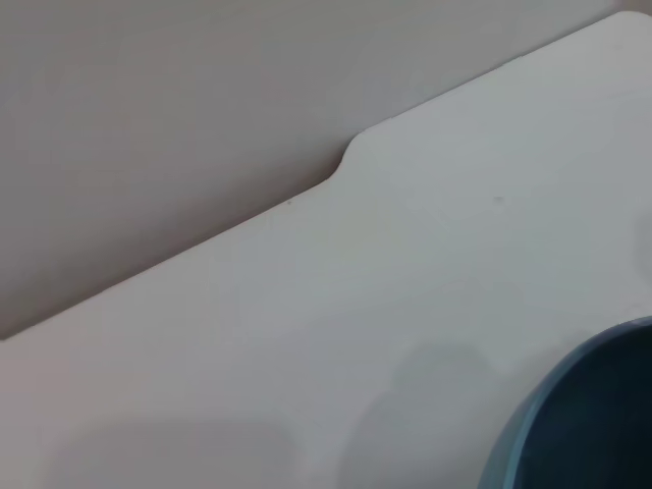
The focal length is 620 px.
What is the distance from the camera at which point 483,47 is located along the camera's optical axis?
1.575ft

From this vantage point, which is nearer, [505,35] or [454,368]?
[454,368]

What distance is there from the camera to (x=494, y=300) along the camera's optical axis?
36.0 centimetres

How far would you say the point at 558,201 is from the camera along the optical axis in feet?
1.386

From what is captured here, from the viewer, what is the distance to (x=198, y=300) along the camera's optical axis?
0.334 metres

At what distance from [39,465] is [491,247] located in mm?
273

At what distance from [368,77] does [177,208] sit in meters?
0.149

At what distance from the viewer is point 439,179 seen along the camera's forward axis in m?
0.421

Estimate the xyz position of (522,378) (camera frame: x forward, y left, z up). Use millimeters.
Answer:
(328, -106, -69)

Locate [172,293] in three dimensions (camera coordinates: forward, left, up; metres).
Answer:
(0.334, 0.079, -0.025)

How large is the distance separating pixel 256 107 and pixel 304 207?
7.1cm

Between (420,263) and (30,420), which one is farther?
(420,263)

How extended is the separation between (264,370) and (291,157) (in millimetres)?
152

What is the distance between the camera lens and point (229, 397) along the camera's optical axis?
0.299 metres

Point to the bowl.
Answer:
[586,423]

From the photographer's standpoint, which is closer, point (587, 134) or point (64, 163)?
point (64, 163)

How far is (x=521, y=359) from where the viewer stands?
33.6 cm

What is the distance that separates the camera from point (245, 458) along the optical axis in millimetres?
282
